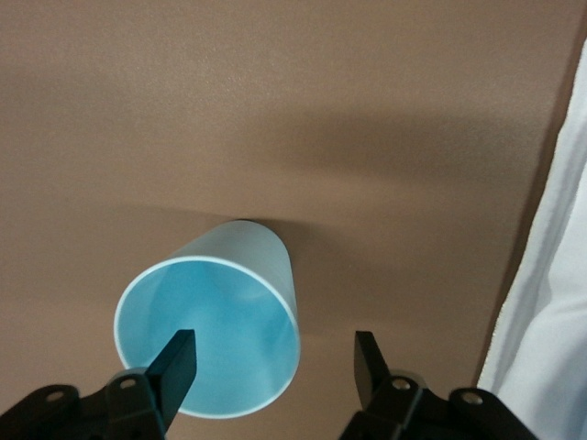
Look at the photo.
Is the light-blue cup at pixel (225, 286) on the gripper's line, within 2 cm? (Y/N)
N
Along the line the hand is pointing, how far ahead of the fingertips does the light-blue cup lie (cm)?
6.4
